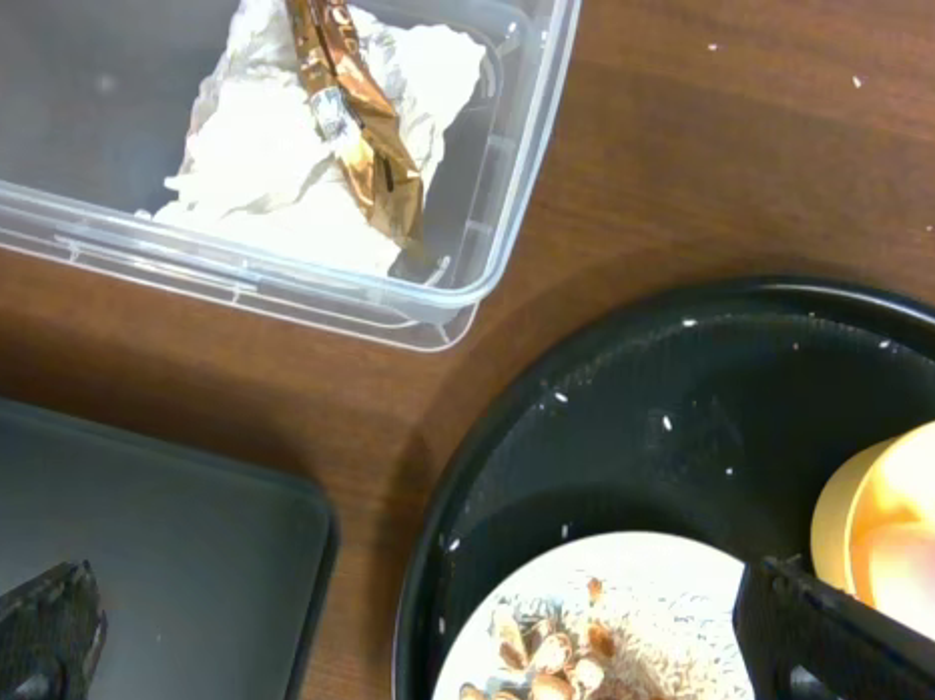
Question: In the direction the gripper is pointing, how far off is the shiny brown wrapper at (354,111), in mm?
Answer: 247 millimetres

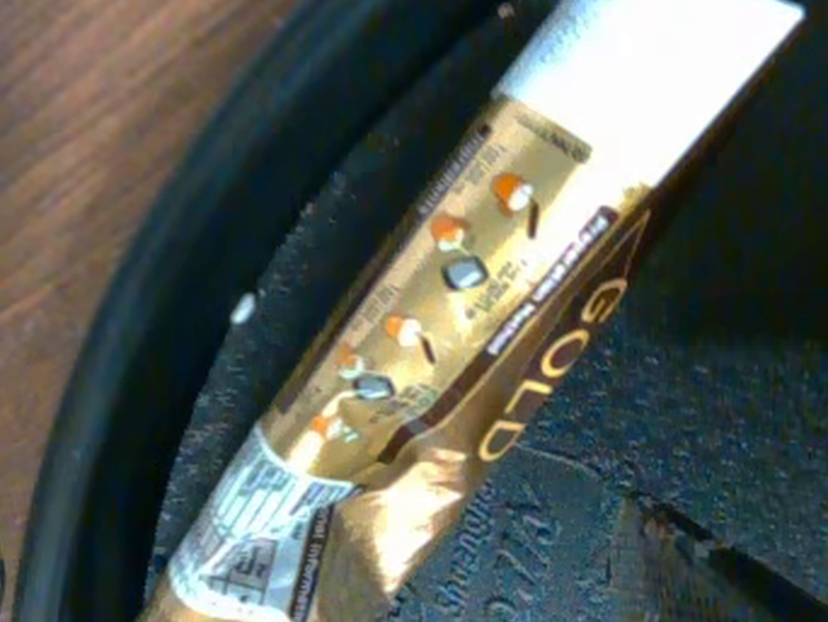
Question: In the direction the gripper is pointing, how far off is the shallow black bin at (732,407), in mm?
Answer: 25 millimetres

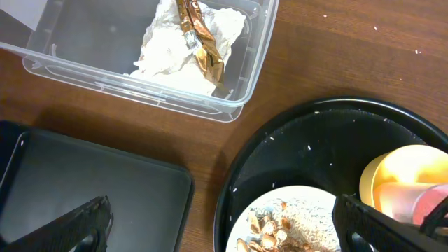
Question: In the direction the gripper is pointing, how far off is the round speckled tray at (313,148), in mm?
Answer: 202 millimetres

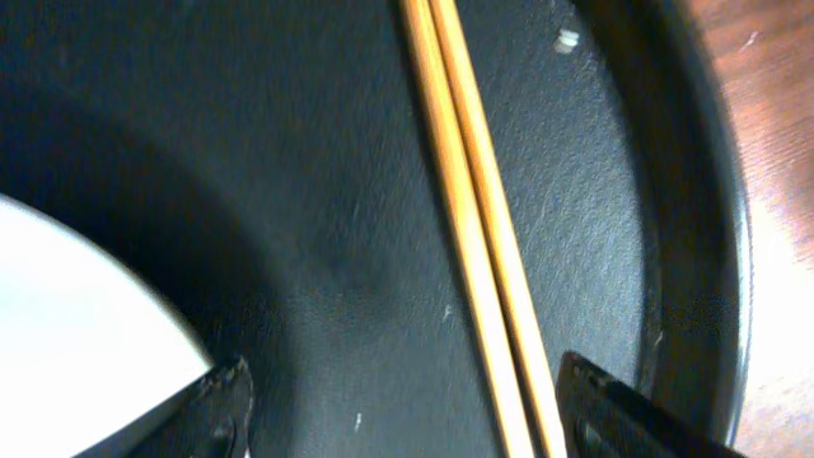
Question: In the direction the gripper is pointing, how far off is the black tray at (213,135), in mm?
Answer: 49 millimetres

